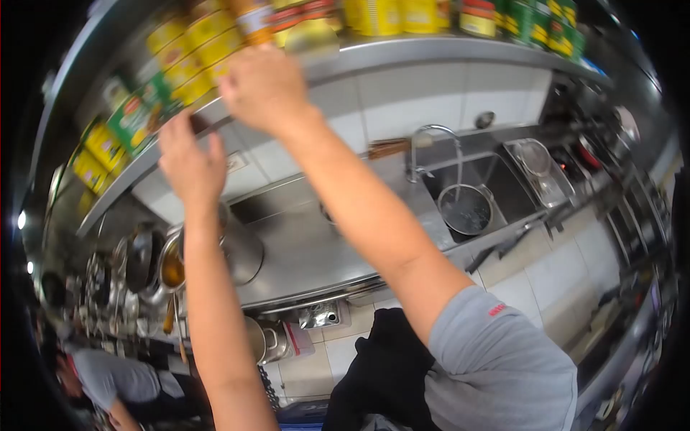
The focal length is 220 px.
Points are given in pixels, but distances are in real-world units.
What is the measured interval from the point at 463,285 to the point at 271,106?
0.308 m

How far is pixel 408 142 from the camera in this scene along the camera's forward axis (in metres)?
0.750

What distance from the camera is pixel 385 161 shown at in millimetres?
831

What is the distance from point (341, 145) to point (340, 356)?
1388 mm

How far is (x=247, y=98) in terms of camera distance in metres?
0.207

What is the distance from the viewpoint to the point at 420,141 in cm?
72.0

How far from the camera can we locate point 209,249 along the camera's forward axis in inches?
9.41

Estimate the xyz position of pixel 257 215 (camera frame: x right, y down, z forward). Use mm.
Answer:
(-475, -28, 1066)

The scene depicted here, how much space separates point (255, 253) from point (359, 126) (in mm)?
602

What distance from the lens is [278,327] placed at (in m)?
1.108

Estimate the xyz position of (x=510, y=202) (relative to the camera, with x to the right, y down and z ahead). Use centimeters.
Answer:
(166.8, -19.3, 184.3)

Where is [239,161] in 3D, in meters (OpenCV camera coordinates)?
(-0.387, -0.209, 0.684)

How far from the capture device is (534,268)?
1187 mm

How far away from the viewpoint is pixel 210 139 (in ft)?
0.888

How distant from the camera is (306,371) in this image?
3.982 feet

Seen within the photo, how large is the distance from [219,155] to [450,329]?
369mm
